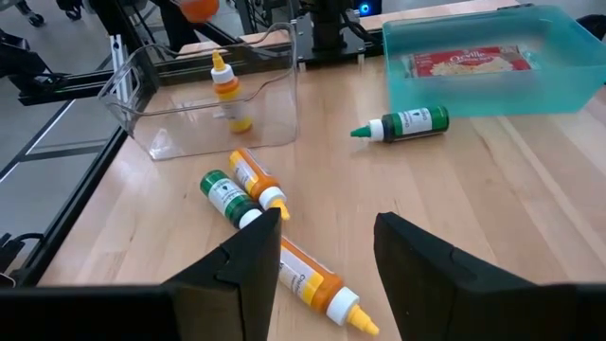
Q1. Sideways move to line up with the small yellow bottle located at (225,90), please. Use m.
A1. left by 0.121 m

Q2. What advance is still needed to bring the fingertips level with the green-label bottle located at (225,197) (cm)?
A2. 20.8 cm

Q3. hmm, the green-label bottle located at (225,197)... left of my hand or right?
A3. left

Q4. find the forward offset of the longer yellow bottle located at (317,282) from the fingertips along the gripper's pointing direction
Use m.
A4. 0.107 m

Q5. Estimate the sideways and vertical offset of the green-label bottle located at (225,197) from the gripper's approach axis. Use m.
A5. left by 0.095 m, down by 0.092 m

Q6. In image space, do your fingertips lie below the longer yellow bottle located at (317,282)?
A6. no

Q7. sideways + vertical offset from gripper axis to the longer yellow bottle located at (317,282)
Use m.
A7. right by 0.002 m, down by 0.120 m

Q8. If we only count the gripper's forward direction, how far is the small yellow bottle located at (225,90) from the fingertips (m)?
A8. 0.357 m

